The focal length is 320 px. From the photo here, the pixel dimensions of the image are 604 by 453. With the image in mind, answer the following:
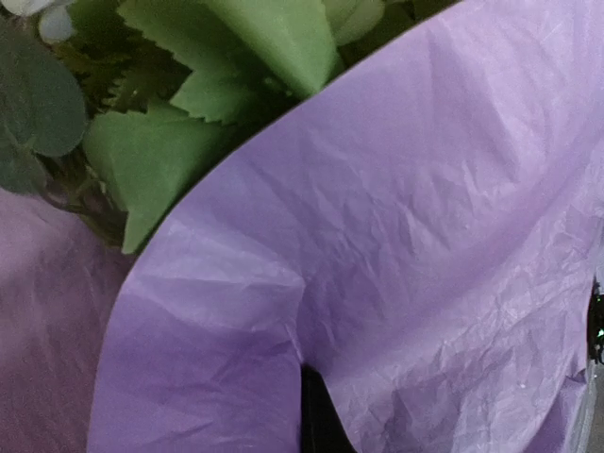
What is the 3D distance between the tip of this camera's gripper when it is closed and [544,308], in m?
0.117

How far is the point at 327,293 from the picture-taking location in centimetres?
8.2

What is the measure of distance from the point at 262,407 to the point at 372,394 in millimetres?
46

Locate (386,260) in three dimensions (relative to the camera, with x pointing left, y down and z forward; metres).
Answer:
(-0.022, 0.010, 0.080)

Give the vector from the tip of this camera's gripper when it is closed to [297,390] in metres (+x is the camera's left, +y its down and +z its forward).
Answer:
(0.001, -0.008, -0.017)

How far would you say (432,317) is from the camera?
9.4cm

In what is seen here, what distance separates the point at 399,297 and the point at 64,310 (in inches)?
3.81

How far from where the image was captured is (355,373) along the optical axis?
9.2 centimetres

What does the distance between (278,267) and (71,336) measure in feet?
0.212

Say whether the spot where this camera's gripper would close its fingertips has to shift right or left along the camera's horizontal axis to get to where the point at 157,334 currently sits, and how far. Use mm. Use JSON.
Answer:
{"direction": "left", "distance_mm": 30}

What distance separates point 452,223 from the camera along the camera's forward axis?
0.078m

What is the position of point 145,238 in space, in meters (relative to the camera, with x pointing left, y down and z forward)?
(0.032, 0.003, 0.062)

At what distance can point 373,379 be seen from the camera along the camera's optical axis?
0.094 metres

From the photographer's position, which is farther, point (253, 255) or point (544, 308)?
point (544, 308)

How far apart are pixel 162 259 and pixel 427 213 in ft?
0.203

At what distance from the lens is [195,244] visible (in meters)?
0.065

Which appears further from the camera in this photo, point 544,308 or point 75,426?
point 544,308

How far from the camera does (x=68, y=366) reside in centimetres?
6.9

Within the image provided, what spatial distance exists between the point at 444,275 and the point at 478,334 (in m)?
0.045

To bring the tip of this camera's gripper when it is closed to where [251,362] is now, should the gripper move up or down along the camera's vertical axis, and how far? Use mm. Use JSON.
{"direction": "up", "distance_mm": 18}

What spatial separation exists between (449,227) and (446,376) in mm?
65

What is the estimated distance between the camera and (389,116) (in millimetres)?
60

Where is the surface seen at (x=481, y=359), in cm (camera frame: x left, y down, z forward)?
(-7.4, 5.6, 10.9)

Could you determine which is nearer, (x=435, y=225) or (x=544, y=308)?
(x=435, y=225)

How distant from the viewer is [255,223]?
68 mm
